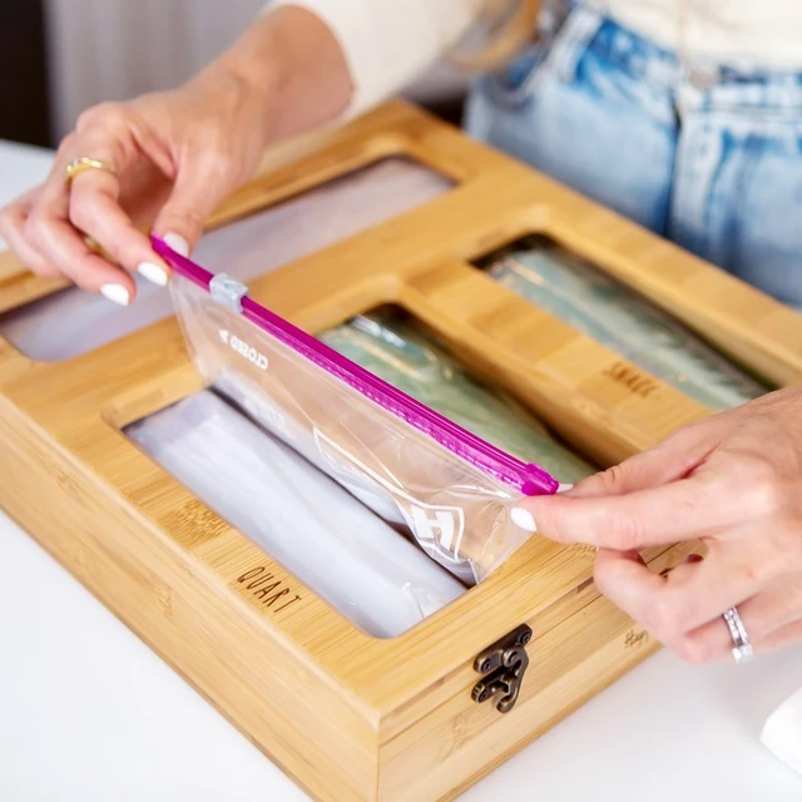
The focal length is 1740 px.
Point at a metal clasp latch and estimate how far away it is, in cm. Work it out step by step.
Location: (503, 669)
Edges: (486, 701), (521, 624)
Size in the image = √((521 − 486)² + (701 − 624)²) = 85 px
Actual size ≈ 3.2 cm
Distance from the camera = focal length × actual size / size in the image = 1740 × 3.2 / 85 = 65.5 cm
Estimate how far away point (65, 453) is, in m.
0.723
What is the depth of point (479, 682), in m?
0.655
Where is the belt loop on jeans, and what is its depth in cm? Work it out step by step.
Location: (573, 41)
Edges: (555, 73), (590, 9)
Size in the image = √((590 − 555)² + (73 − 9)²) = 73 px
Actual size ≈ 4.1 cm
Distance from the camera = focal length × actual size / size in the image = 1740 × 4.1 / 73 = 97.7 cm
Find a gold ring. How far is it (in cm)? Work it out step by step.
Location: (85, 167)
Edges: (64, 169), (110, 166)
Size in the image = √((110 − 64)² + (169 − 166)²) = 46 px
Actual size ≈ 2.1 cm
Distance from the camera = focal length × actual size / size in the image = 1740 × 2.1 / 46 = 79.4 cm
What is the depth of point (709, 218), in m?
0.963
